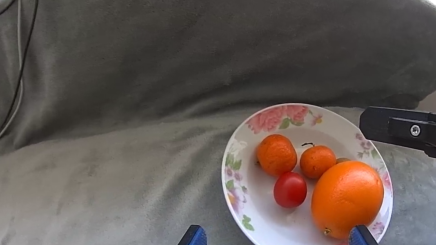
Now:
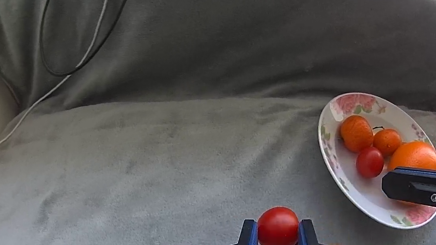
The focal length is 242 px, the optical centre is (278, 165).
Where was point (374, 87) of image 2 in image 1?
[314, 91]
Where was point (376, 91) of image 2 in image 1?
[317, 96]
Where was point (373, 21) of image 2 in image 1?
[296, 17]
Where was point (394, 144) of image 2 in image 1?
[322, 165]
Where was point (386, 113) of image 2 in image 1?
[322, 123]
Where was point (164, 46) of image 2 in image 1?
[78, 84]
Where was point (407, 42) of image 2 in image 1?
[348, 36]
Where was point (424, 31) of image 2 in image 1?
[368, 20]
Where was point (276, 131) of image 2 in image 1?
[187, 161]
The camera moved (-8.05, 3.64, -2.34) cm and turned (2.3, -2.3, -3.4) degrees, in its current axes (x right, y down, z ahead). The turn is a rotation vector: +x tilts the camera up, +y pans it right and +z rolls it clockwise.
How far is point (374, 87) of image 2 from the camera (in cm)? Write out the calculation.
Same point in image 1: (314, 91)
Lens distortion: too large to triangulate
Depth by eye ≈ 33.5 cm
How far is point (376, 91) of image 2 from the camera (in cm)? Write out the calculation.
Same point in image 1: (317, 96)
Lens distortion: too large to triangulate
Depth by eye ≈ 34.2 cm
